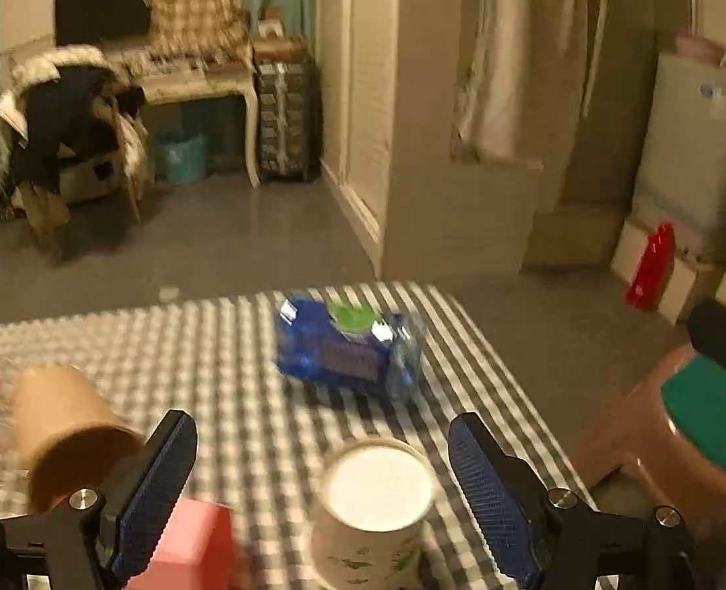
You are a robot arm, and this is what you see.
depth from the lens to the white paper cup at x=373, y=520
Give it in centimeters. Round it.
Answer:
I'd estimate 16 centimeters.
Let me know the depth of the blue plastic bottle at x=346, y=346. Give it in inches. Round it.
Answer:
11 inches.
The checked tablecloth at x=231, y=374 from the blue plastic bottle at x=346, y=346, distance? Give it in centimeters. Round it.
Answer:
~11 centimeters
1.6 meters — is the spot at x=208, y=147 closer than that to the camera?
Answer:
no
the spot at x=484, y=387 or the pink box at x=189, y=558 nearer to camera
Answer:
The pink box at x=189, y=558 is the nearer one.
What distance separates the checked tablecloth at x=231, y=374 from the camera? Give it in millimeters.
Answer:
I'd estimate 329 millimeters.
